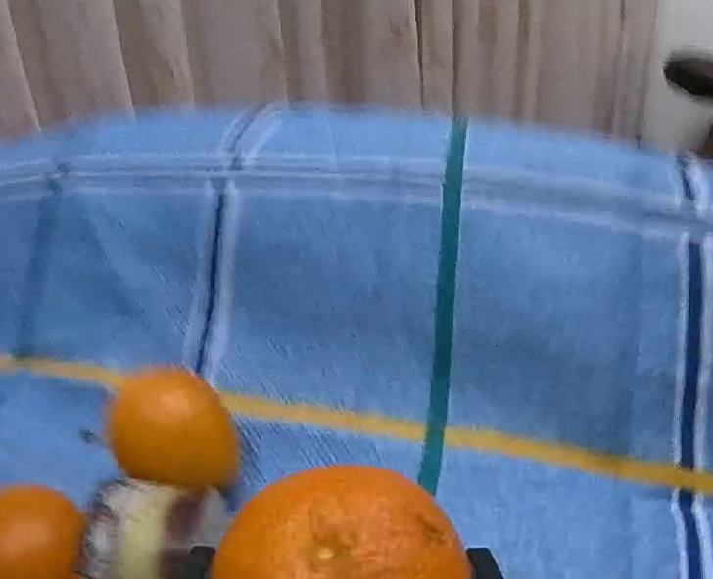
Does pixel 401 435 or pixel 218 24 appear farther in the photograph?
pixel 218 24

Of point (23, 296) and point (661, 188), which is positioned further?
point (23, 296)

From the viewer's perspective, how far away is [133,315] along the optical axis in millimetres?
203

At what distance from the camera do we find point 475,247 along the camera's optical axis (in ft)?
0.593

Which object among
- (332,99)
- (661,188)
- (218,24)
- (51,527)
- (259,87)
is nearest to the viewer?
(51,527)

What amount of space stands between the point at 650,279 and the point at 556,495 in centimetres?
7.1

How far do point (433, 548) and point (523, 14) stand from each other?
1.651 m

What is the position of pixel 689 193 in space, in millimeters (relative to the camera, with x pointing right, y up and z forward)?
(108, 36, 175)

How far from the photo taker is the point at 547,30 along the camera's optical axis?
1.606 meters

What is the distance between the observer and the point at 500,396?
0.172 m

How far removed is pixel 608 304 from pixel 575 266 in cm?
1.5

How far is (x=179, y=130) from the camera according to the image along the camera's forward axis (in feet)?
0.759

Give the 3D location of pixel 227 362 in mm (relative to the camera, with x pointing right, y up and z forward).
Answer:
(-41, -23, 190)

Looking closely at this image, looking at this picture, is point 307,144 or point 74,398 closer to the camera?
point 74,398

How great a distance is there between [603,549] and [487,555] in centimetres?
5.8

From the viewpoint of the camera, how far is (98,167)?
0.732 ft

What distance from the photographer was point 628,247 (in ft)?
0.562

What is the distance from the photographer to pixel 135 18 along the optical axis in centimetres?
85.4

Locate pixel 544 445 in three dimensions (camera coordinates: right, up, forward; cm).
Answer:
(5.5, -4.4, 16.5)

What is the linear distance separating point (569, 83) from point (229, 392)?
6.136 ft

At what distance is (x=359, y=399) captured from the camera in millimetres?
179

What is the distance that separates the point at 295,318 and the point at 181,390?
4.9 cm

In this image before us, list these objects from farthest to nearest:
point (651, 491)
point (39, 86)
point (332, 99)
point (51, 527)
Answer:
point (332, 99)
point (39, 86)
point (651, 491)
point (51, 527)
